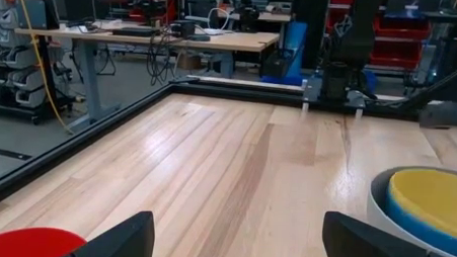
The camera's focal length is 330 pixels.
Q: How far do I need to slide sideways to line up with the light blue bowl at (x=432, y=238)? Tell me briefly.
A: 166mm right.
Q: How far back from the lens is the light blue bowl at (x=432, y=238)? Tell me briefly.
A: 260mm.
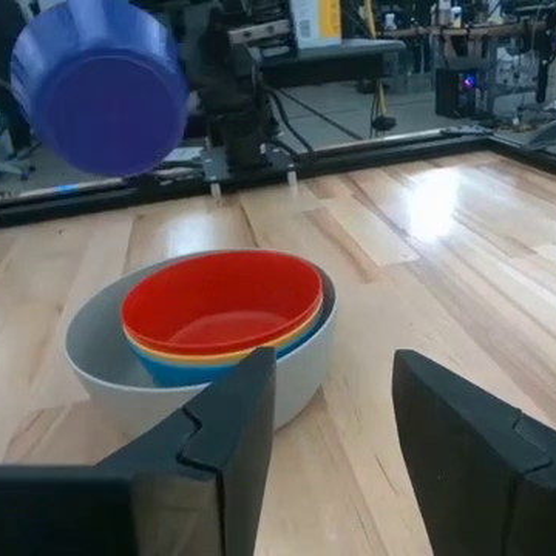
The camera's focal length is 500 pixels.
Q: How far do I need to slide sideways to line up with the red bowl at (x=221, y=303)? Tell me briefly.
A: 62mm left.
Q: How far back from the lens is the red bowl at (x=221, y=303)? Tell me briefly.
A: 340mm.
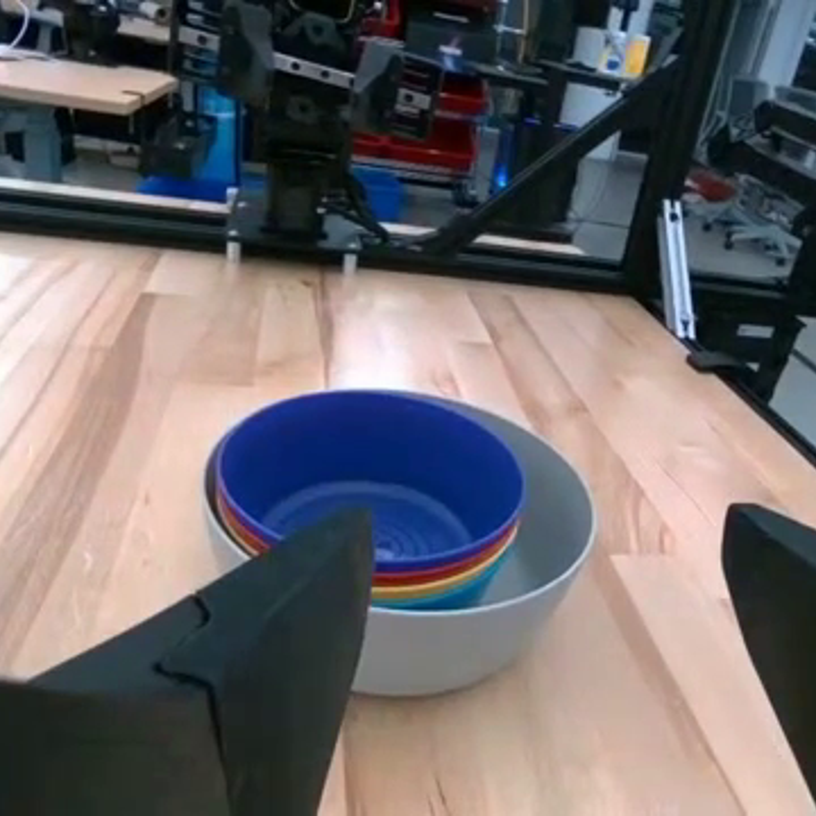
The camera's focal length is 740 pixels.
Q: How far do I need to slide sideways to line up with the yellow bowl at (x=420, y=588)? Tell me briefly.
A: 33mm left.
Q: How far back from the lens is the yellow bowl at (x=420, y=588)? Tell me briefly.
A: 254mm.
